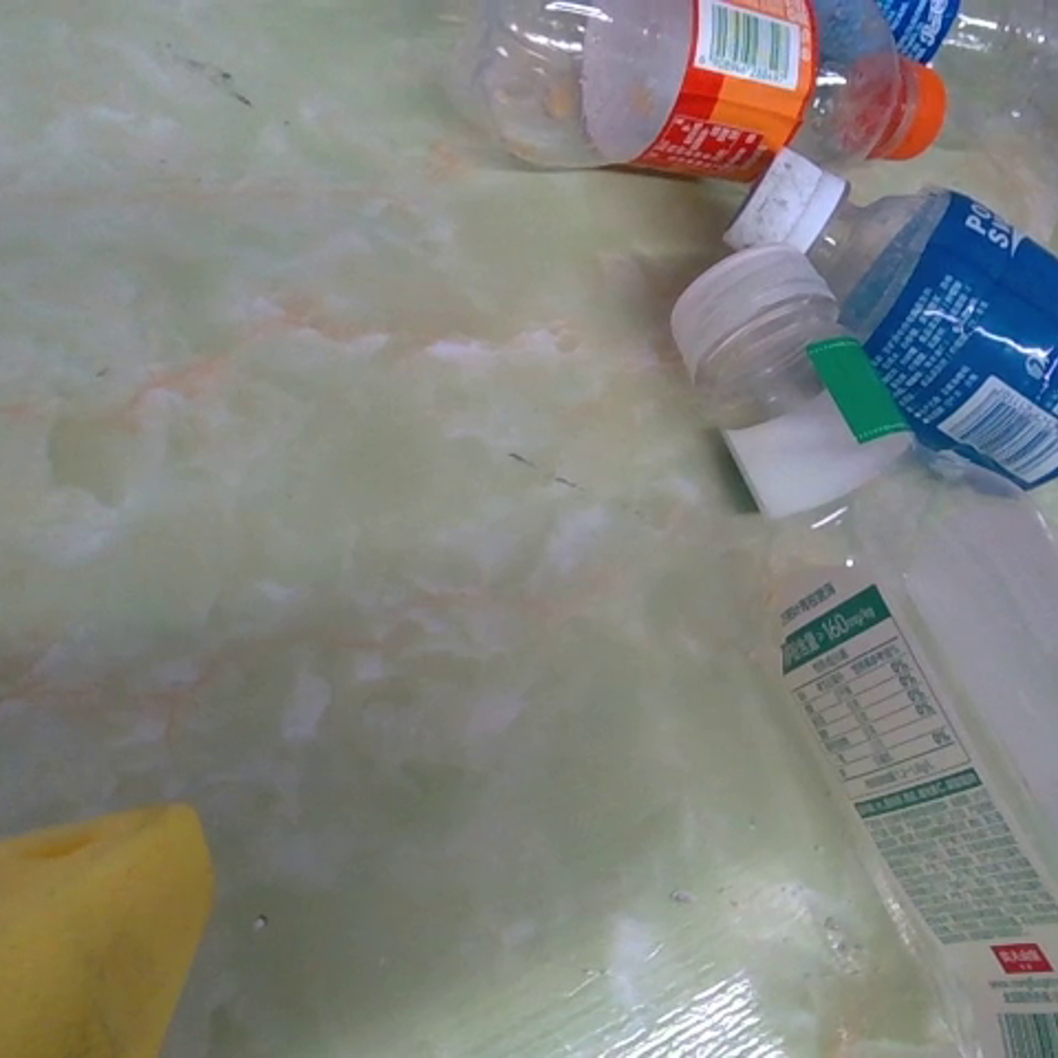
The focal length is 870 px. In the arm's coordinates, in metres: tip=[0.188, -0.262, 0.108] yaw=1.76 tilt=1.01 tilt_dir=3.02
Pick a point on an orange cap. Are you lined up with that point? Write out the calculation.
Orange cap: at (922, 104)
Where the gripper would land, going straight down: (428, 849)
Gap right in the image ≈ 0.118 m
Gap up in the image ≈ 0.222 m
Image right, in the arm's axes = (cos(yaw), sin(yaw)) = (cos(1.76), sin(1.76)) = (-0.188, 0.982)
Image up, in the arm's axes = (-sin(yaw), cos(yaw)) = (-0.982, -0.188)
Move = gap right · image right + gap up · image up = 0.118 · (-0.188, 0.982) + 0.222 · (-0.982, -0.188) = (-0.240, 0.074) m
Target = tip + move = (0.188, -0.262) + (-0.240, 0.074) = (-0.052, -0.188) m
Distance to move = √((-0.240)² + 0.074²) = 0.251 m
Lined up (within 0.02 m)? 0.251 ≥ 0.02, so no
